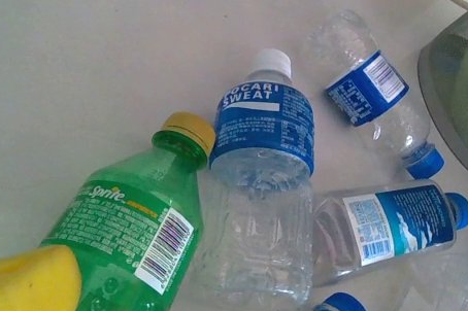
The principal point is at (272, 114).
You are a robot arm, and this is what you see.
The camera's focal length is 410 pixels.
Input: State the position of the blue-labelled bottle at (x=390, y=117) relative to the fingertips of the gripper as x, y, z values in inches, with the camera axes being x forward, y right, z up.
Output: (9.0, 3.6, 1.3)
